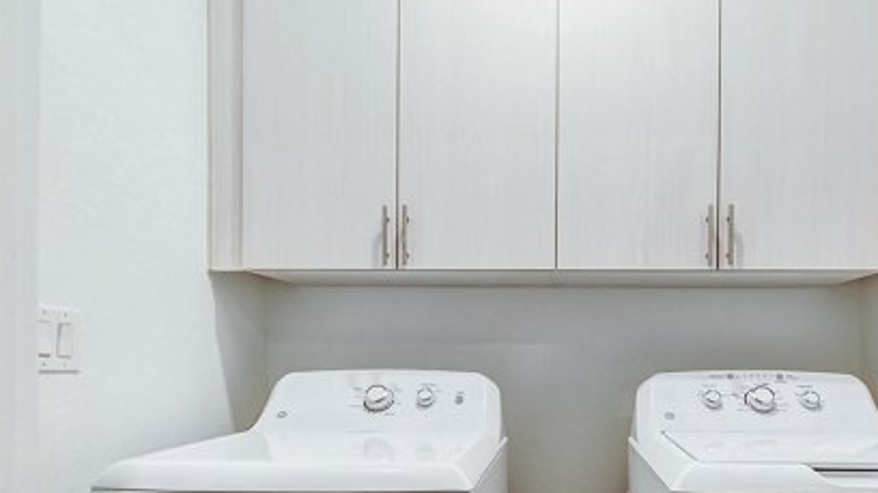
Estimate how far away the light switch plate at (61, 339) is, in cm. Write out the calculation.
Endpoints: (58, 307), (58, 373)
Real size: about 11.5 cm
Size in pixels = 373 - 307 = 66 px
Focal length: about 690 px
Distance from the camera = focal length * real size / size in pixels = 690 * 11.5 / 66 = 120.2 cm
